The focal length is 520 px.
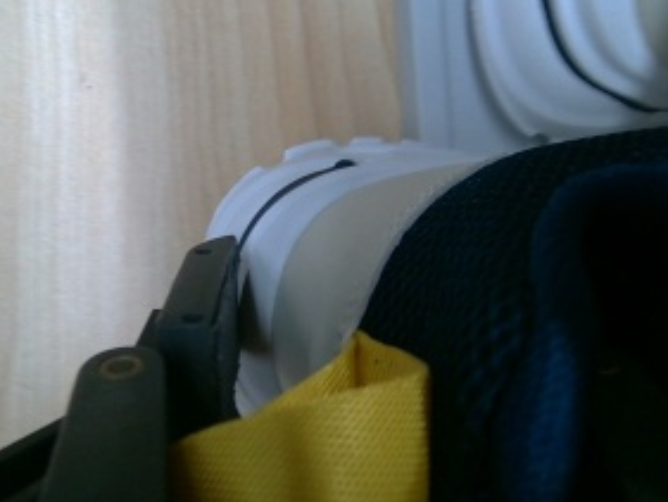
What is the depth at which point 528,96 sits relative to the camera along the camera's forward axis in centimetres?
14.3

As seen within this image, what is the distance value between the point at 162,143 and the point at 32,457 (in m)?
0.103

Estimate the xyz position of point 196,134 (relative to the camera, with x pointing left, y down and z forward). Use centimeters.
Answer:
(4.1, -3.4, 14.9)

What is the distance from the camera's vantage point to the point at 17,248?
0.141m

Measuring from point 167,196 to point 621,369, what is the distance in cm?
12.0

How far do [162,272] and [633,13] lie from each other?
13.4 cm

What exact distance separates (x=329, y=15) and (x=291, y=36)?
13mm

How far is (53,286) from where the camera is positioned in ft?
0.472

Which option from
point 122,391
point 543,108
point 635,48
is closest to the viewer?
point 122,391

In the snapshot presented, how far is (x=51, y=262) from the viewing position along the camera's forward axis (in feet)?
0.470

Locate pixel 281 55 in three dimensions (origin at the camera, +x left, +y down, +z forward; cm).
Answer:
(1.6, -5.8, 15.2)

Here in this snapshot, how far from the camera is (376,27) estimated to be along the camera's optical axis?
0.158 metres

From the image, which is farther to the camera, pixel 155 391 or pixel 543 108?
pixel 543 108

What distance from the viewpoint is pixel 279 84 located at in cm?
15.3

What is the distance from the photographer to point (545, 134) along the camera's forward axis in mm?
151

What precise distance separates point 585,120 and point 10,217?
0.160 meters

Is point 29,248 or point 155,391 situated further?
point 29,248

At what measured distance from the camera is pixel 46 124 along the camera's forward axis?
139mm

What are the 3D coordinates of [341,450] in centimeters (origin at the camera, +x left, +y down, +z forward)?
(-0.1, 2.3, 6.0)

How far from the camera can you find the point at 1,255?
0.140 m

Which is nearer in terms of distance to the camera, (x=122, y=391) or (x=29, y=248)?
(x=122, y=391)

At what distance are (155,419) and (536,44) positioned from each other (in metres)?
0.125

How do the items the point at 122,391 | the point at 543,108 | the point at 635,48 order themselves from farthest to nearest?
the point at 543,108 → the point at 635,48 → the point at 122,391
